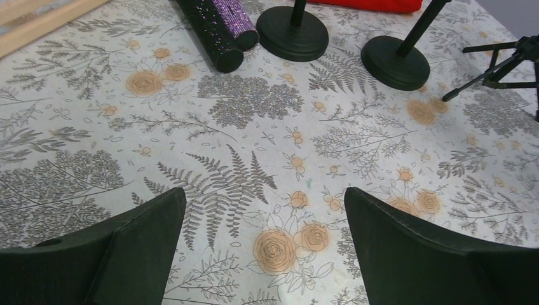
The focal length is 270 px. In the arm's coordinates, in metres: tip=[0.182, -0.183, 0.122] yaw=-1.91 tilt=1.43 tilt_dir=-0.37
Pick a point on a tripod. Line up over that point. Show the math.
Tripod: pixel (526, 46)
Going straight down, the gripper lands at: (242, 242)
Gap right in the image ≈ 0.363 m
Gap up in the image ≈ 0.261 m
Image right, in the arm's axes = (cos(yaw), sin(yaw)) = (cos(-1.91), sin(-1.91)) = (-0.333, -0.943)
Image up, in the arm's axes = (-sin(yaw), cos(yaw)) = (0.943, -0.333)
Move = gap right × image right + gap up × image up = 0.363 × (-0.333, -0.943) + 0.261 × (0.943, -0.333) = (0.125, -0.429) m
Goal = tip + move = (0.182, -0.183) + (0.125, -0.429) = (0.307, -0.612) m
Length of the move = √(0.125² + (-0.429)²) = 0.447 m
Already lined up (within 0.02 m)? 0.447 ≥ 0.02, so no
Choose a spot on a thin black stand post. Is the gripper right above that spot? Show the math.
Thin black stand post: pixel (292, 32)
Going straight down, the gripper lands at: (242, 242)
Gap right in the image ≈ 0.052 m
Gap up in the image ≈ 0.294 m
Image right, in the arm's axes = (cos(yaw), sin(yaw)) = (cos(-1.91), sin(-1.91)) = (-0.333, -0.943)
Image up, in the arm's axes = (-sin(yaw), cos(yaw)) = (0.943, -0.333)
Move = gap right × image right + gap up × image up = 0.052 × (-0.333, -0.943) + 0.294 × (0.943, -0.333) = (0.260, -0.147) m
Goal = tip + move = (0.182, -0.183) + (0.260, -0.147) = (0.442, -0.330) m
Length of the move = √(0.260² + (-0.147)²) = 0.299 m
Lined up (within 0.02 m)? 0.299 ≥ 0.02, so no
